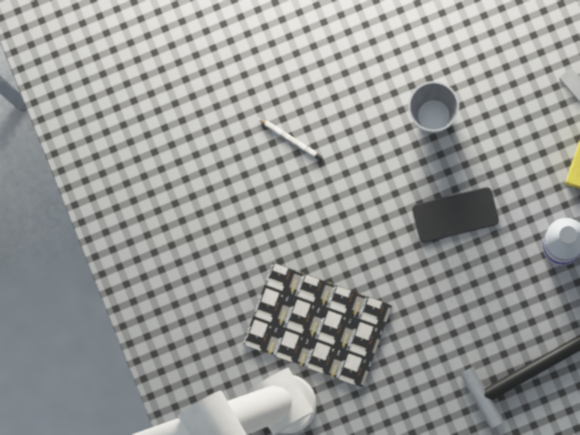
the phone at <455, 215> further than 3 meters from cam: Yes.
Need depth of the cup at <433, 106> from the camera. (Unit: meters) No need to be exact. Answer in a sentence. That's 4.0 meters.
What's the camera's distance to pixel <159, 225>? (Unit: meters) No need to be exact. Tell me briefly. Looks like 4.0 meters.
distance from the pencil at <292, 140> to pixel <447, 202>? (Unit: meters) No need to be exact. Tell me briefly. Around 0.3 meters.
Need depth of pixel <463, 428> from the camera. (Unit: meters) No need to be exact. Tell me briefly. Estimated at 3.9 meters.
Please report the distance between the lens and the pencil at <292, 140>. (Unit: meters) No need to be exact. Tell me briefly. Estimated at 4.0 meters.
